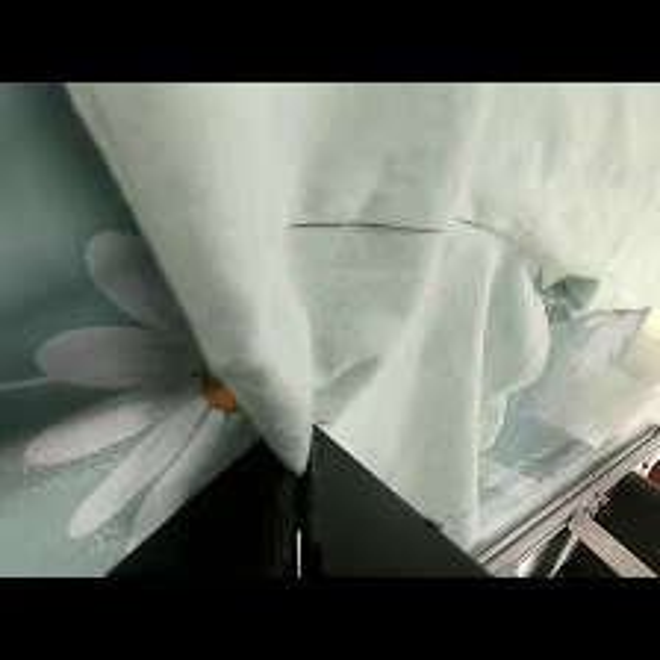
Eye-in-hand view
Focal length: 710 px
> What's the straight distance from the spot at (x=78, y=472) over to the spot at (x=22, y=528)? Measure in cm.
1.6 cm
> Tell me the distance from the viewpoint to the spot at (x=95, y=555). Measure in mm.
169 mm
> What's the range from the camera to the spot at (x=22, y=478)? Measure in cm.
14.0 cm
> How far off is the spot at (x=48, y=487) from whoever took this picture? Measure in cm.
14.6 cm
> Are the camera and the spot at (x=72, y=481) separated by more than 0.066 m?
yes
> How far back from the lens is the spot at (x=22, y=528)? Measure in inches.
5.8 in
